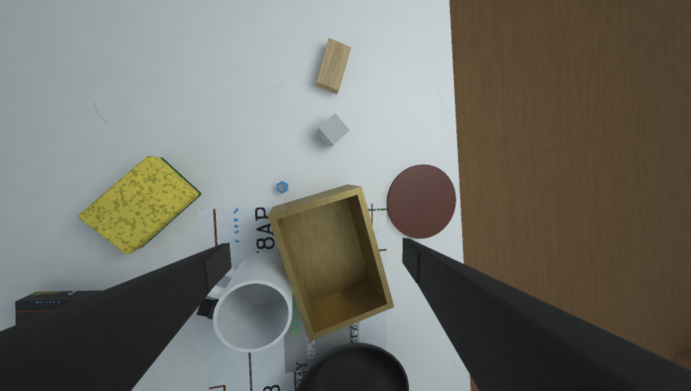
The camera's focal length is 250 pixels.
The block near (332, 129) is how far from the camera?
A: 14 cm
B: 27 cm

B: 27 cm

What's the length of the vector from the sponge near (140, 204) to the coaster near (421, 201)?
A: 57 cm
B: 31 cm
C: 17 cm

B: 31 cm

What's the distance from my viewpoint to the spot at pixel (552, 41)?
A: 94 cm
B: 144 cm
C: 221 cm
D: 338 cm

B: 144 cm

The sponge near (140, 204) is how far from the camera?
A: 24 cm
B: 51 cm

A: 24 cm

